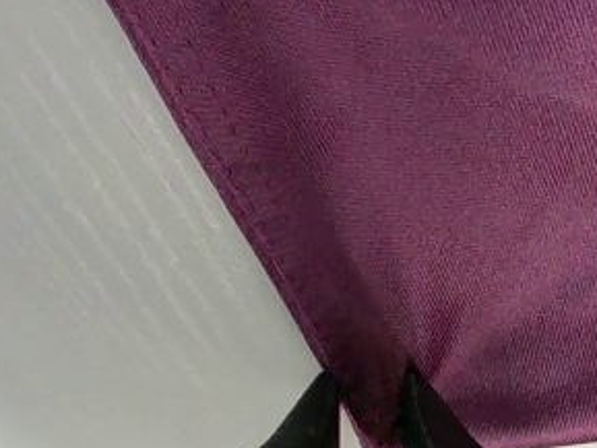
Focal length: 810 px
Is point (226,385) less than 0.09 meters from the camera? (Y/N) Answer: N
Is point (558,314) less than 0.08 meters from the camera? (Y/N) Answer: N
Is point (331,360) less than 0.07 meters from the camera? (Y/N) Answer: N
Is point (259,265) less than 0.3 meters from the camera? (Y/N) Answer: Y
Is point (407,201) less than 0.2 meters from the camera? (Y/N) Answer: Y
